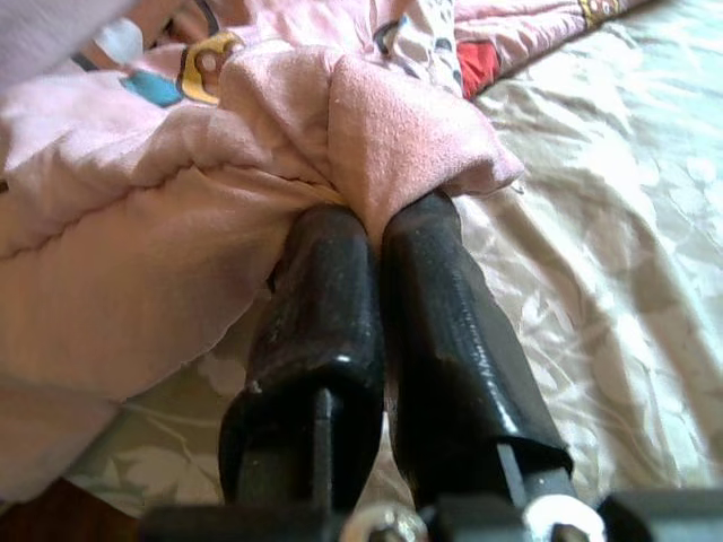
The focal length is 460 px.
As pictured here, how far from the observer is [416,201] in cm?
7.9

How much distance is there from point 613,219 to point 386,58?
0.239 meters

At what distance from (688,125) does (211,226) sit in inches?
21.20

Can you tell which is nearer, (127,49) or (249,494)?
(249,494)

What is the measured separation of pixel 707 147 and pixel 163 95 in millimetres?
505

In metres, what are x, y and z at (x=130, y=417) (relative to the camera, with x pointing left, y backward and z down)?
(0.146, -0.289, 0.097)

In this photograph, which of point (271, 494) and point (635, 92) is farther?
point (635, 92)

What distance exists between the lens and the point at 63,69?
33.9 cm

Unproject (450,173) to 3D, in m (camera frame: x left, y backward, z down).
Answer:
(-0.016, -0.081, -0.017)

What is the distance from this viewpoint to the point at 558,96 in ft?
1.483

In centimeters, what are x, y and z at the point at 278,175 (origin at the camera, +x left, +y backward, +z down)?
(1.7, -9.3, -1.9)

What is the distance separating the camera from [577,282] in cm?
35.5

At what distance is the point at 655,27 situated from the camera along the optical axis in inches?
20.89

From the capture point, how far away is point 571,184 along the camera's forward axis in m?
0.399

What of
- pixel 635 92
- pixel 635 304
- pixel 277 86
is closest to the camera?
pixel 277 86

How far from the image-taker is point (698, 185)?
0.424 m

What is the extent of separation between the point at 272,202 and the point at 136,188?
1.84 inches

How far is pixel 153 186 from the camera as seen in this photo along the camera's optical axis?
0.368 ft

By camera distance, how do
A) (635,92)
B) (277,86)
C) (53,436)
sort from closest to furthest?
(277,86), (53,436), (635,92)

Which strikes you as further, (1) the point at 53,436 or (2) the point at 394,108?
(1) the point at 53,436

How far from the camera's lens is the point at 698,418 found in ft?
1.039

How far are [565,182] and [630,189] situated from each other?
2.52 inches

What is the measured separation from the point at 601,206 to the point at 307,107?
373 mm
